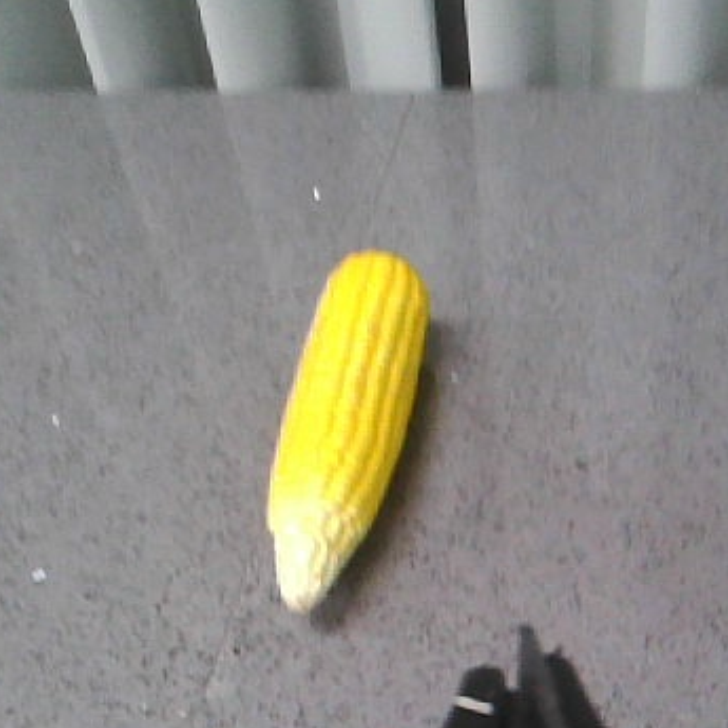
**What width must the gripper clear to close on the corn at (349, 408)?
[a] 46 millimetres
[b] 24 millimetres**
a

